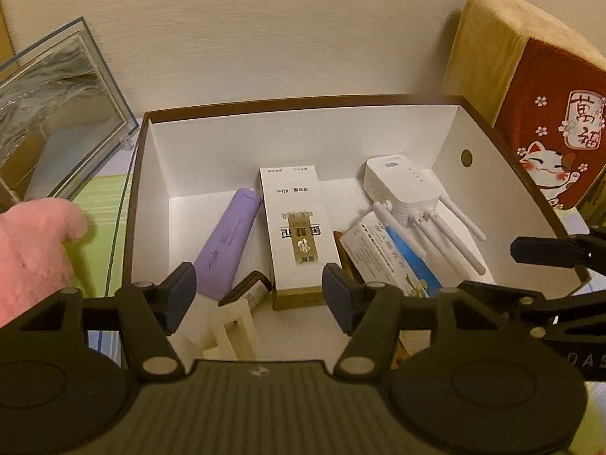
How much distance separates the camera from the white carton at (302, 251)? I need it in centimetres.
28.2 centimetres
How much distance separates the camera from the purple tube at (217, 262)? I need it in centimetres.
29.8 centimetres
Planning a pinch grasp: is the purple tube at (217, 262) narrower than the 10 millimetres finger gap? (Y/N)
N
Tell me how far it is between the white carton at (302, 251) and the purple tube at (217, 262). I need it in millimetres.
78 millimetres
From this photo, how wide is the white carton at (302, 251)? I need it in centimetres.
5.7 centimetres
